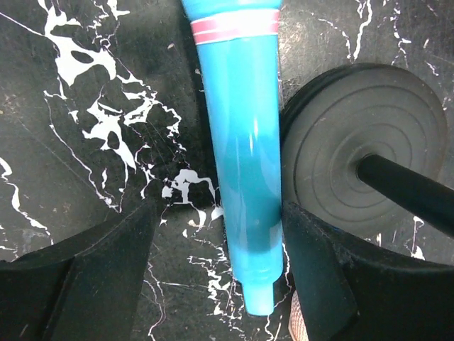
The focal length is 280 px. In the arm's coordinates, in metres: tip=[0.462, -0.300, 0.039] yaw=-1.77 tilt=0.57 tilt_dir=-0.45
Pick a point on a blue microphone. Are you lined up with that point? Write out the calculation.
Blue microphone: pixel (241, 142)
Spot straight below the gripper: (218, 206)
Offset right in the picture ≈ 0.009 m
Offset up in the picture ≈ 0.038 m
Picture right, in the arm's axes = (cos(yaw), sin(yaw)) = (cos(-1.77), sin(-1.77)) = (-0.198, -0.980)
Picture up, in the arm's axes = (-sin(yaw), cos(yaw)) = (0.980, -0.198)
Move = offset right × picture right + offset up × picture up = 0.009 × (-0.198, -0.980) + 0.038 × (0.980, -0.198) = (0.035, -0.016) m
New position = tip + move = (0.462, -0.300) + (0.035, -0.016) = (0.497, -0.316) m
Distance to move = √(0.035² + (-0.016)²) = 0.038 m
Lined up (within 0.02 m)? 0.038 ≥ 0.02, so no
